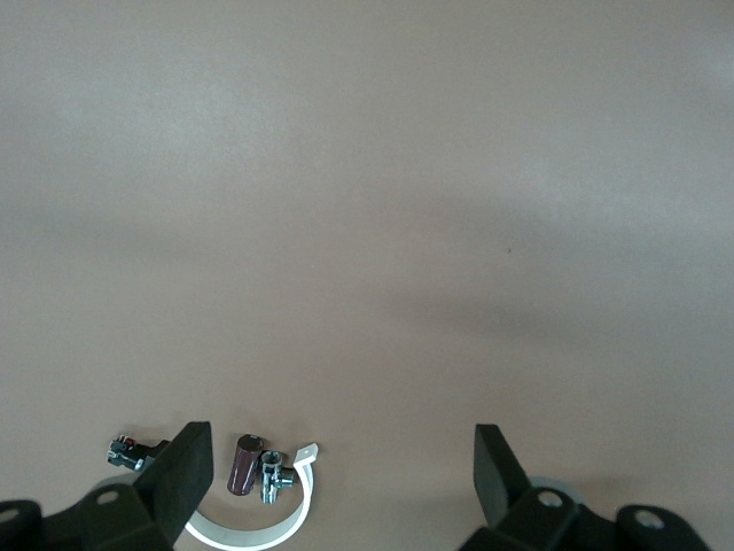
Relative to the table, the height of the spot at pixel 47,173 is 0 cm.
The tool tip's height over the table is 31 cm.
